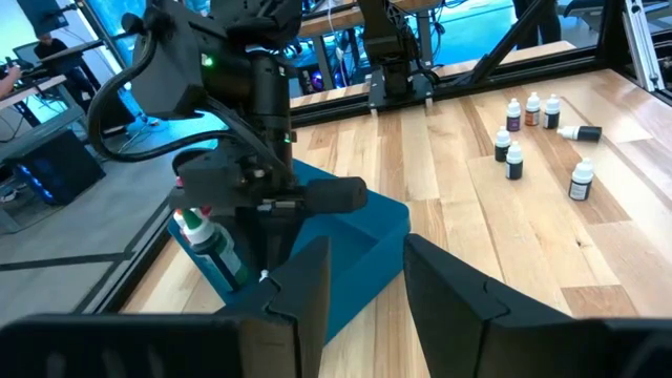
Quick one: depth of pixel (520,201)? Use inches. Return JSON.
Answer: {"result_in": 15.4}
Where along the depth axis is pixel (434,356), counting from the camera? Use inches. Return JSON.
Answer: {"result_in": 3.2}
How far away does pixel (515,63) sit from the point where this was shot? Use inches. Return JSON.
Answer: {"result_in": 26.0}
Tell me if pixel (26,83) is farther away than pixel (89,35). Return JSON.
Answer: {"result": false}
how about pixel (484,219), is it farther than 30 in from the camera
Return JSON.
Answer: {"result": false}
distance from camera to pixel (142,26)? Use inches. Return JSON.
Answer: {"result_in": 8.9}
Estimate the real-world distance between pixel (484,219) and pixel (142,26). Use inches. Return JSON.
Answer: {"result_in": 14.4}
